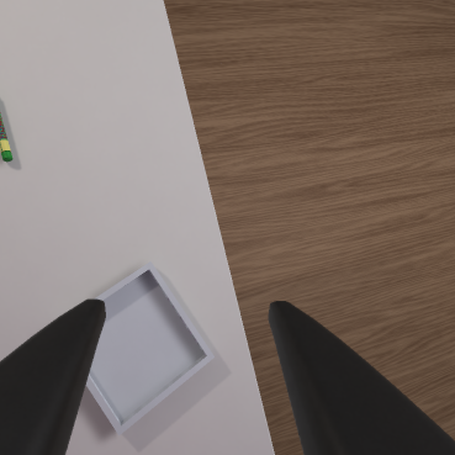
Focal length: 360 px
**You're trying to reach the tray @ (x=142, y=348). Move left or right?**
Hmm, left.

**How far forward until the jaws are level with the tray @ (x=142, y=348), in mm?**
Approximately 200 mm.

